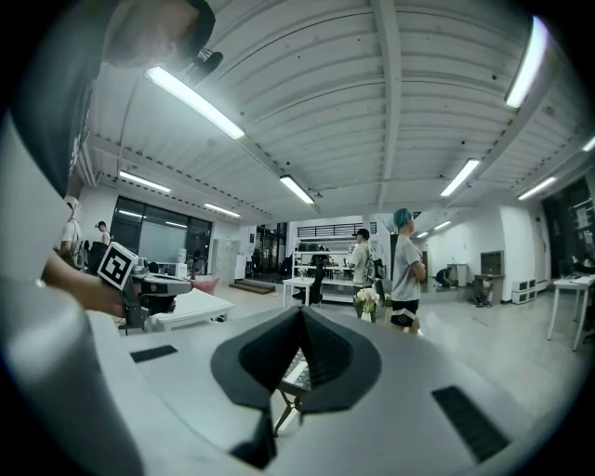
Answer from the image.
- farther from camera (the spot at x=290, y=157 vs the spot at x=178, y=214): the spot at x=178, y=214
- the spot at x=218, y=128 depth value: 1.46 m
- the spot at x=236, y=270 depth estimate: 5.39 m
- the spot at x=330, y=144 z distance from camera: 1.84 m
